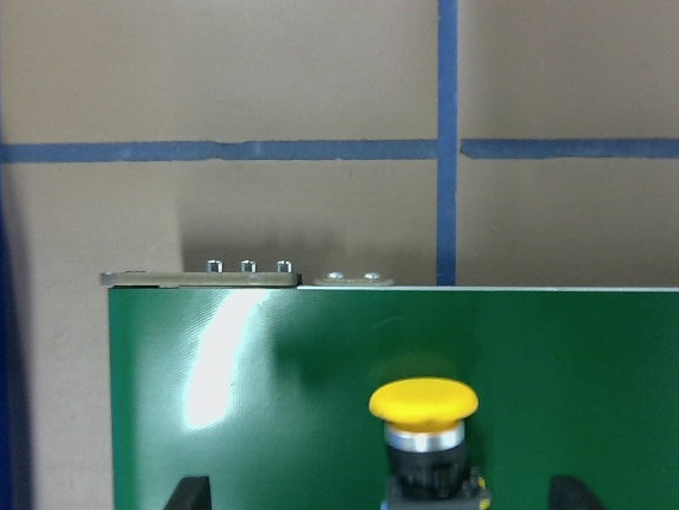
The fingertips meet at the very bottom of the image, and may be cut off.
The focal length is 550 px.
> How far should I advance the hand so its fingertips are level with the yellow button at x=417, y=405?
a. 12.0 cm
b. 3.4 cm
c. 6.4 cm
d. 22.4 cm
c.
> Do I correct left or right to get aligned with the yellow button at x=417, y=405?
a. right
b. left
a.
